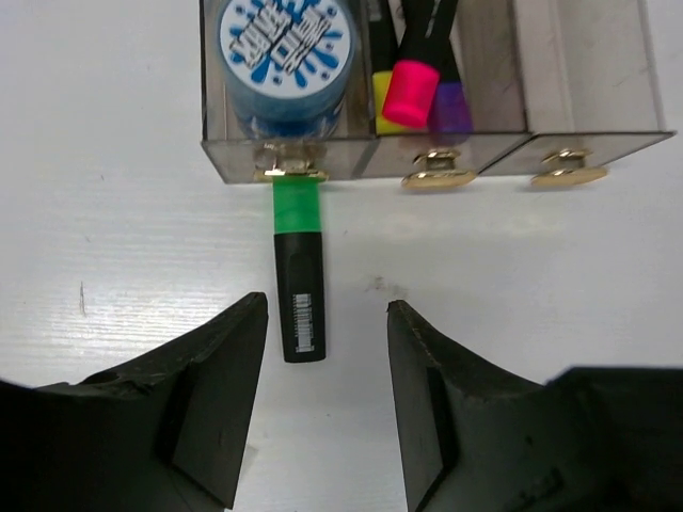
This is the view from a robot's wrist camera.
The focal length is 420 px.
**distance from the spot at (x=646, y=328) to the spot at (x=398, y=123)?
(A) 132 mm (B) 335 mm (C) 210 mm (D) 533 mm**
C

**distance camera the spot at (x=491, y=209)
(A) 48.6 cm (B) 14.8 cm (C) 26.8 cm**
C

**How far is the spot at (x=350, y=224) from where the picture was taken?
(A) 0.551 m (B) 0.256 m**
B

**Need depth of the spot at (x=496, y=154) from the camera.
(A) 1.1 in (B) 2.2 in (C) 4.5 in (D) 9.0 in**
D

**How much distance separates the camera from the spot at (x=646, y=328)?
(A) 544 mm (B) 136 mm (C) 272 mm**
C

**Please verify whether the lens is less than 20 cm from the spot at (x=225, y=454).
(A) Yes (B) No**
A

